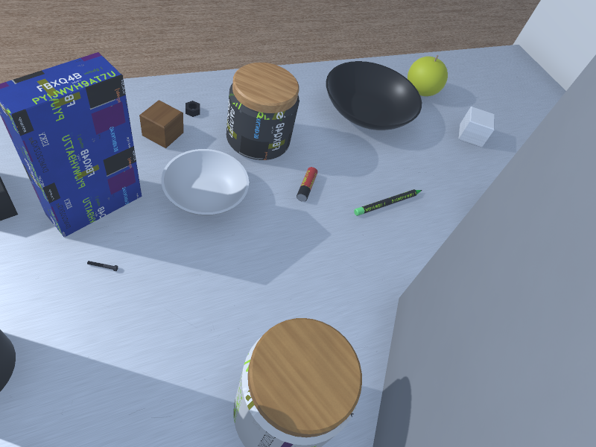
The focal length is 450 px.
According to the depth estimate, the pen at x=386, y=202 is 0.577 m from the camera.
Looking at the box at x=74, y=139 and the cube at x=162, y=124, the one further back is the cube.
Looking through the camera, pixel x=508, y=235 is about 0.286 m away.
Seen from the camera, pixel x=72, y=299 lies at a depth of 0.439 m.
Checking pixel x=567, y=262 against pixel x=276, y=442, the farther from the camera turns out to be pixel x=276, y=442.
